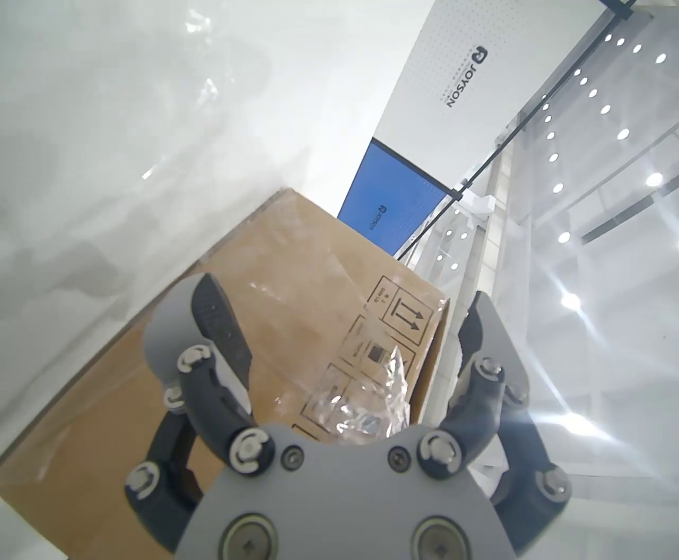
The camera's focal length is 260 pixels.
Operator: How much more depth does the surface at (446, 88) have than the surface at (391, 319)?
Robot: 162.1 cm
Operator: Quick one: depth of the surface at (435, 200)?
Robot: 240.0 cm
Operator: How far from the camera would you say the surface at (482, 146) is?
Robot: 195.4 cm
Operator: Tell me the distance between the camera and the surface at (131, 401).
Robot: 10.9 cm
Operator: depth of the surface at (86, 164)
Robot: 7.2 cm
Operator: What is the depth value of the surface at (231, 337)?
Robot: 10.0 cm
